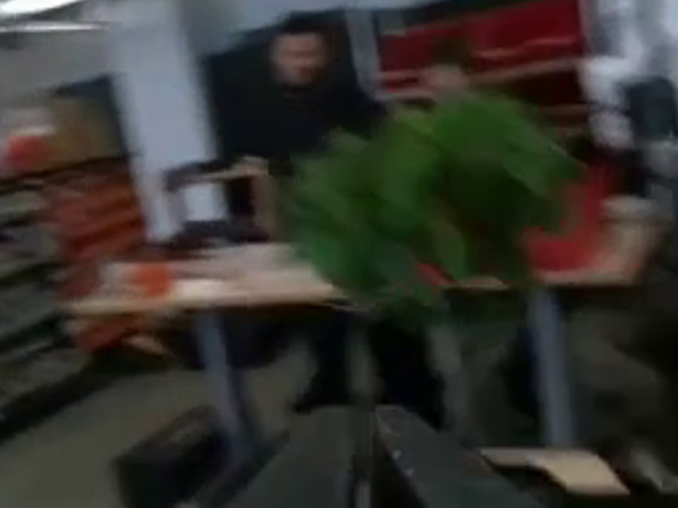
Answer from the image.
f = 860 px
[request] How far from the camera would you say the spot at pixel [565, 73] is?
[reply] 424.6cm
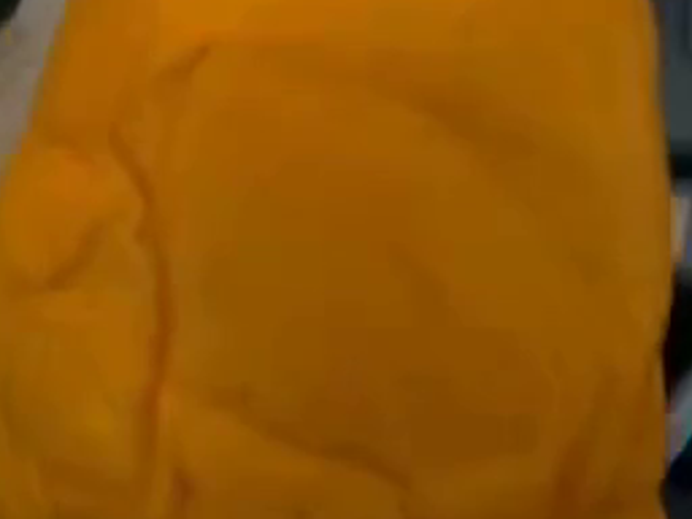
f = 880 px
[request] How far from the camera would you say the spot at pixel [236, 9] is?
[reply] 6.4cm
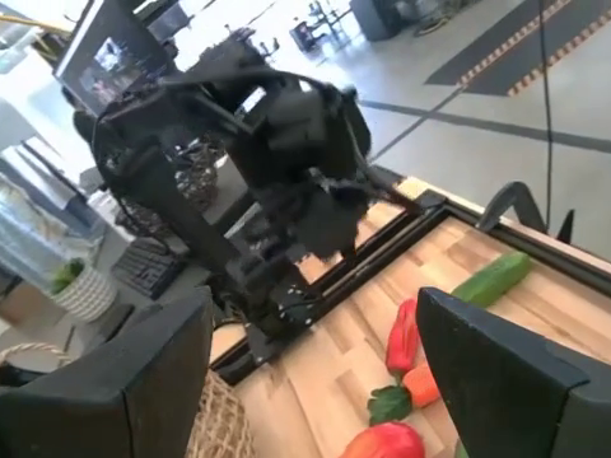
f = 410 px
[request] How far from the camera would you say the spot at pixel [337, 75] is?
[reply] 487.9cm
